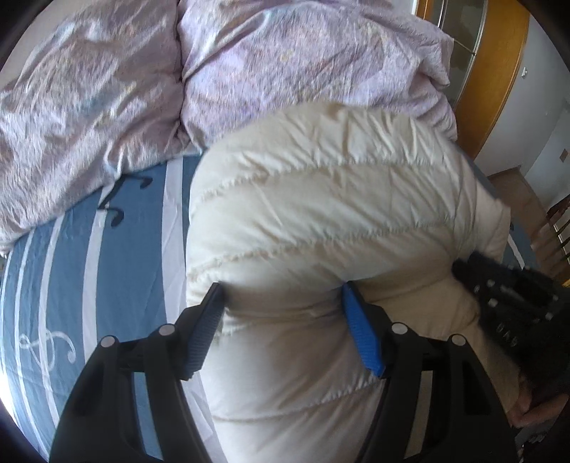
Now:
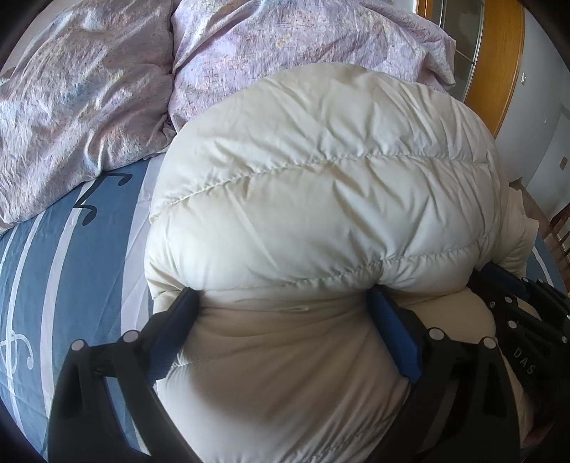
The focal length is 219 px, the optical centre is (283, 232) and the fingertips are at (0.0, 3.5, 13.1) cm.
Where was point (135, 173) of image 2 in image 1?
[155, 177]
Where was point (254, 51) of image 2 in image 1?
[260, 65]
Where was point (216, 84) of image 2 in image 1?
[226, 95]
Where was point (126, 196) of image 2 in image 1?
[150, 198]
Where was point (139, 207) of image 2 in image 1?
[166, 208]
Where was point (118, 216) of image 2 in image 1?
[146, 216]
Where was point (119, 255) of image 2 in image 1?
[154, 252]
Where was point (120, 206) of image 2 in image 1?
[146, 207]
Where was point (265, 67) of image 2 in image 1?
[271, 80]
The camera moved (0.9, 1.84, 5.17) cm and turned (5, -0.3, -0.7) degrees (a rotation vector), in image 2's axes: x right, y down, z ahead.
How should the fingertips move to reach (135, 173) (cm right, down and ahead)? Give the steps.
Same point in image 1: (155, 177)
Lens distortion: too large to triangulate
Depth by eye ≈ 23.9 cm
Right of the camera ≈ -20.1 cm
Down from the camera ≈ -7.9 cm
Offset = (right, down, depth) - fingertips = (-20.1, -7.9, 23.9) - (0.0, 3.5, 13.1) = (-20.1, -11.4, 10.8) cm
Would closing now pinch that exact spot? no
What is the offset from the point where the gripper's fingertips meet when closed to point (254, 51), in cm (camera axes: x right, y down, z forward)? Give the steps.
Same point in image 1: (260, 65)
Lens distortion: too large to triangulate
Depth by eye ≈ 20.0 cm
Right of the camera ≈ -3.7 cm
Down from the camera ≈ -22.4 cm
Offset = (right, down, depth) - fingertips = (-3.7, -22.4, 20.0) - (0.0, 3.5, 13.1) = (-3.7, -25.9, 6.9) cm
Would closing now pinch that exact spot? no
